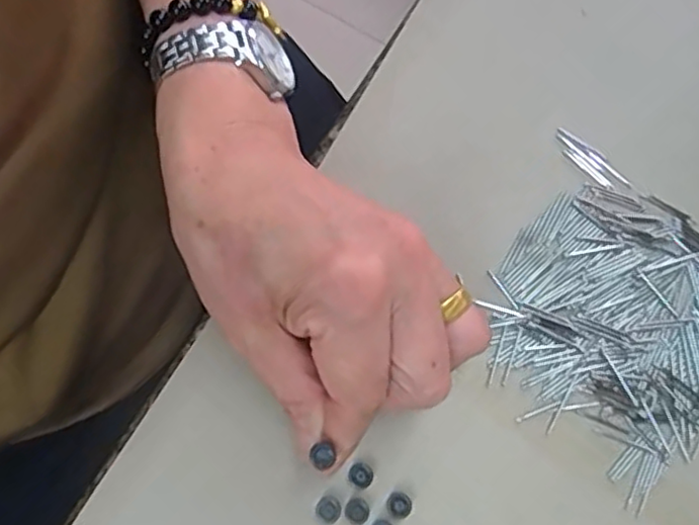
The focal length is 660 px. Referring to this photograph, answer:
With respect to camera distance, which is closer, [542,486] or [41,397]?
[542,486]

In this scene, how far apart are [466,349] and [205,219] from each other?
99mm

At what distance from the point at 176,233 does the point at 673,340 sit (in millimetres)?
195

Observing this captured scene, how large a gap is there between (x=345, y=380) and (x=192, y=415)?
0.261 feet

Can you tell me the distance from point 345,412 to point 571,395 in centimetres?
9.6

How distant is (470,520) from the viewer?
9.72 inches

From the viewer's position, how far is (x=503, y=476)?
0.25 metres

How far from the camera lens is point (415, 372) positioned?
0.695 ft

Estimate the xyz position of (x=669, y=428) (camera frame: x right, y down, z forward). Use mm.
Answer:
(124, 64, 255)

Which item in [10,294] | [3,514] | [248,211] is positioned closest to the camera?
[248,211]

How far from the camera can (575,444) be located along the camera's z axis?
25.3 centimetres

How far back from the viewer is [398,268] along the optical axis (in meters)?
0.20

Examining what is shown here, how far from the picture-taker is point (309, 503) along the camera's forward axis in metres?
0.25

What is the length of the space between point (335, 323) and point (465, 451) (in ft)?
0.29

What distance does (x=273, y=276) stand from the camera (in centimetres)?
20.1

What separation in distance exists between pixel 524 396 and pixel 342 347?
9.3cm

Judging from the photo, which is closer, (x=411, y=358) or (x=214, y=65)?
(x=411, y=358)

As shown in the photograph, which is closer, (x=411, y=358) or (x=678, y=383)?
(x=411, y=358)

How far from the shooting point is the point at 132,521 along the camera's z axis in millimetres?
250

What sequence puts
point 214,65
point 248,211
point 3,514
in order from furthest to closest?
point 3,514, point 214,65, point 248,211

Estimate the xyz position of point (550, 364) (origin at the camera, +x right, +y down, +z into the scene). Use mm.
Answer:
(79, 40, 258)

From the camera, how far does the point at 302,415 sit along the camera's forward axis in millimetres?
233

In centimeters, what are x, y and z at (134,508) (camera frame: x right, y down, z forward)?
(-8.1, 9.2, 25.1)
